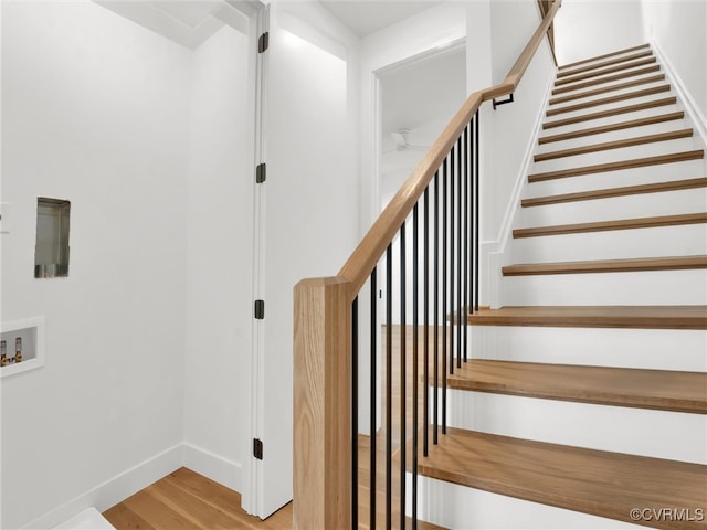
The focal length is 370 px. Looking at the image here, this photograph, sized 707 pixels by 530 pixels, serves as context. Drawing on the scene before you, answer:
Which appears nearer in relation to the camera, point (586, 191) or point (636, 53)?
point (586, 191)

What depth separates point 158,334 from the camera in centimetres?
226

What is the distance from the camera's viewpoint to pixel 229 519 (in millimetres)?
1792

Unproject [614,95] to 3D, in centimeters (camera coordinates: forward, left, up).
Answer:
(307, -214, 139)

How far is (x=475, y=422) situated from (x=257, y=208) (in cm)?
138

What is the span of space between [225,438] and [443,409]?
56.2 inches

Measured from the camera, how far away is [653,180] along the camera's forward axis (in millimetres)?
2088

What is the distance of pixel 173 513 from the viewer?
6.05 feet

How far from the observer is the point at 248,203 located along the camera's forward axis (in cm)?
195

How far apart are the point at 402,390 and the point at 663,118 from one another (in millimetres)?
2671

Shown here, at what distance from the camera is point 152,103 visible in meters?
2.24

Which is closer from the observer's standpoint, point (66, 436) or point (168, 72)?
point (66, 436)

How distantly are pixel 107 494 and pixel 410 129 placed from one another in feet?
16.0

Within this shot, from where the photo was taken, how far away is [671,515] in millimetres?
847

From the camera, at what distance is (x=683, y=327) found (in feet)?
4.13

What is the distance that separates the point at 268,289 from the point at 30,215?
1.11 metres

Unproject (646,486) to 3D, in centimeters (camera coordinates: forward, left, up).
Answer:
(95, -74, -56)

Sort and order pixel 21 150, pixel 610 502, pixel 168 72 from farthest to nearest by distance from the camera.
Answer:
pixel 168 72, pixel 21 150, pixel 610 502

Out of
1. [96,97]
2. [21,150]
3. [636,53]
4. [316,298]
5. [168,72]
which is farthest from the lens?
[636,53]

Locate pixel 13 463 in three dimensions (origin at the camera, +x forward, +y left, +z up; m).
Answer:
(1.60, 1.45, -0.84)

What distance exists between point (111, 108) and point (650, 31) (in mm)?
5229

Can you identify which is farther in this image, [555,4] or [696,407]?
[555,4]

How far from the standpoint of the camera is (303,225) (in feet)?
7.00
